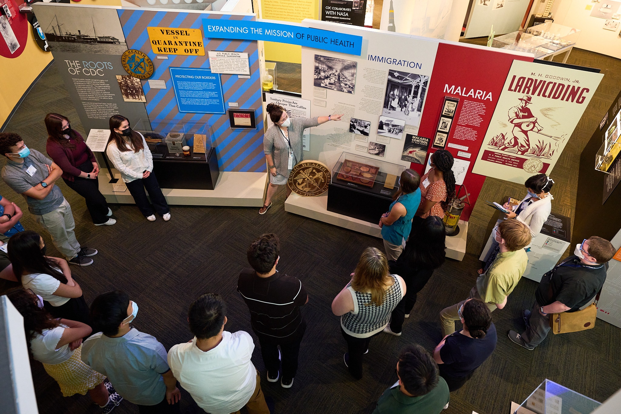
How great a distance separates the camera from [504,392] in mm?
3111

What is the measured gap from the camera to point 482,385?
315 centimetres

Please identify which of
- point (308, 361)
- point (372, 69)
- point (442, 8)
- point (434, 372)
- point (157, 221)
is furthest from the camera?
point (442, 8)

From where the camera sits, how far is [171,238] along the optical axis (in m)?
4.48

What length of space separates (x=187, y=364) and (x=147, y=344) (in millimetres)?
366

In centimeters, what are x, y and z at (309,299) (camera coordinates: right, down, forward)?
(-1, 99, 384)

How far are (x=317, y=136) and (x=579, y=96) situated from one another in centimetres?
277

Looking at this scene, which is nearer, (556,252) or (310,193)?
(556,252)

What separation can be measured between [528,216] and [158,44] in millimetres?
4398

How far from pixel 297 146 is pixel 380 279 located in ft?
8.54

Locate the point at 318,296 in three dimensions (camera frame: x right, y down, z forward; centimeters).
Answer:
(9, 96, 385)

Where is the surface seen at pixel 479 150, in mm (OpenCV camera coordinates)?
(1855, -622, 3926)

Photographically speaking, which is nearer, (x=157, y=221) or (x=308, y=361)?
(x=308, y=361)

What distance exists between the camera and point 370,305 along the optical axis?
92.7 inches

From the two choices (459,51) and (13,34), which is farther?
(13,34)

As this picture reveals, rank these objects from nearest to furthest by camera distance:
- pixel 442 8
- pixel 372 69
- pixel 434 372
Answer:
pixel 434 372 < pixel 372 69 < pixel 442 8

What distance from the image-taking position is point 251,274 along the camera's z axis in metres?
2.24

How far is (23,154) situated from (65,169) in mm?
625

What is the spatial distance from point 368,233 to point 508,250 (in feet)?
6.41

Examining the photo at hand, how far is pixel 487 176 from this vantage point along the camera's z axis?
4137mm

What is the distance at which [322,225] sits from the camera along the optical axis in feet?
15.5

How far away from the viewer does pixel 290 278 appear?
2.28m

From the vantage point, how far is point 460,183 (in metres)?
4.23
